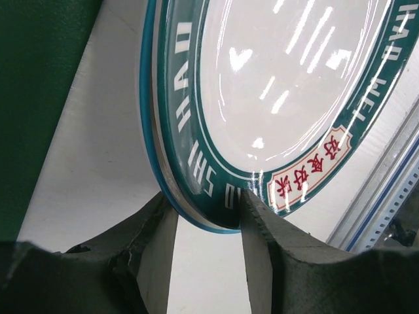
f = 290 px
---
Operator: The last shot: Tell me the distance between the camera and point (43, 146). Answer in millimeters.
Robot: 133 millimeters.
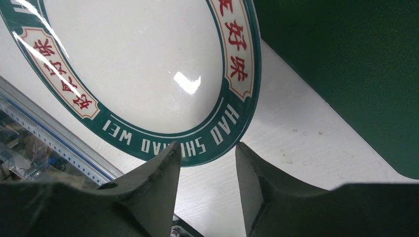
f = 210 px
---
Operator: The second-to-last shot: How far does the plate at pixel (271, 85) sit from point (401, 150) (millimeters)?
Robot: 231 millimeters.
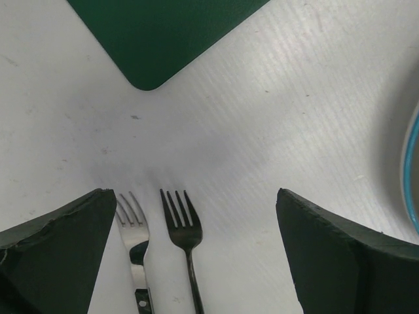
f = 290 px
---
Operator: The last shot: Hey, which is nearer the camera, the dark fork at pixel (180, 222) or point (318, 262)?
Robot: Point (318, 262).
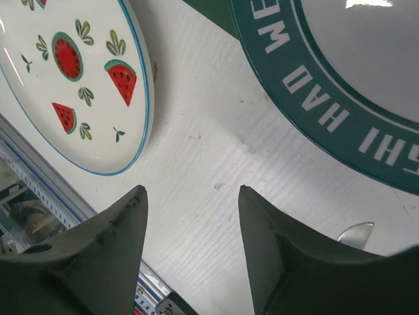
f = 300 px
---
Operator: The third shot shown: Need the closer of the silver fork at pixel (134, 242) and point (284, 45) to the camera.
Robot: Point (284, 45).
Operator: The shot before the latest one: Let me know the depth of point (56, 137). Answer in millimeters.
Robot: 201 millimeters.
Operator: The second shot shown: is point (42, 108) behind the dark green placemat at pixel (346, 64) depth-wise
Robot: Yes.
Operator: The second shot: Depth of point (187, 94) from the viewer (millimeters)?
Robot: 170 millimeters.
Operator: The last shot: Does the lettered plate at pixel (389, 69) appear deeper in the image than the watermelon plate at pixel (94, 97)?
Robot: No.
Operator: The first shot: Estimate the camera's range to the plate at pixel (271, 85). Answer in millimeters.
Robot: 163 millimeters.
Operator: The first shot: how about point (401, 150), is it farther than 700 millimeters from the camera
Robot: No.
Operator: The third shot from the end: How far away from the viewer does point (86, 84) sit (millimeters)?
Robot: 201 millimeters.
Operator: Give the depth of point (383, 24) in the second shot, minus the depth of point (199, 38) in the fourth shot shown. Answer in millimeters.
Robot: -84 millimeters.
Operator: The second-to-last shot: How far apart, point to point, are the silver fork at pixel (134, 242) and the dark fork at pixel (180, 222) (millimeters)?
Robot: 44 millimeters.
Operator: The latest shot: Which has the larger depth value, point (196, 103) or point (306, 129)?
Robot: Point (196, 103).
